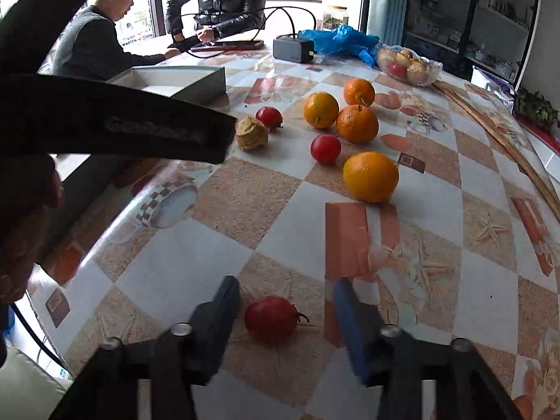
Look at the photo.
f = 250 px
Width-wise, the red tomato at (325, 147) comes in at 0.021 meters.
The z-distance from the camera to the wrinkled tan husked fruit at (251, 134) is 0.182 meters.
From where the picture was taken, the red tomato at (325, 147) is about 0.178 meters away.
